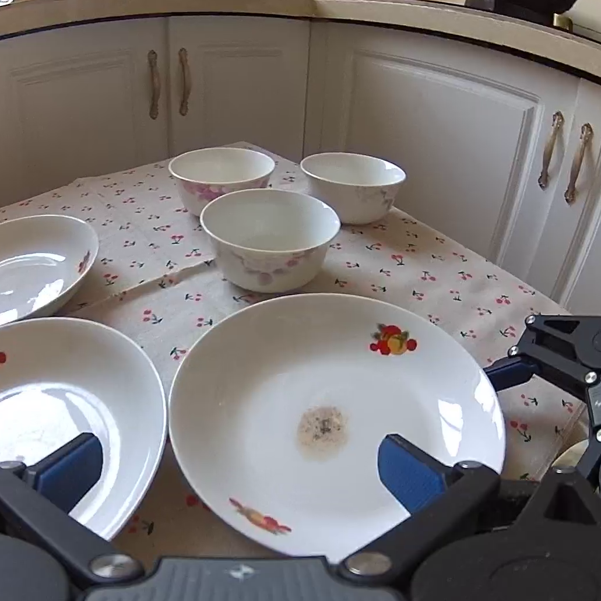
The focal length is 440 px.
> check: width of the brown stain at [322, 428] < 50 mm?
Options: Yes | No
Yes
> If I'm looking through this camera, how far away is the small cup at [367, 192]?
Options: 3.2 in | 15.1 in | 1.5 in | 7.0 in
15.1 in
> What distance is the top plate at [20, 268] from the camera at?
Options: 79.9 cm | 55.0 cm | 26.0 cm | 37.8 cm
37.8 cm
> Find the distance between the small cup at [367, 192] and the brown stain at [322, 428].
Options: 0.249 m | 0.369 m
0.249 m
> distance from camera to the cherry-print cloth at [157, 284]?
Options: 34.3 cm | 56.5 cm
34.3 cm
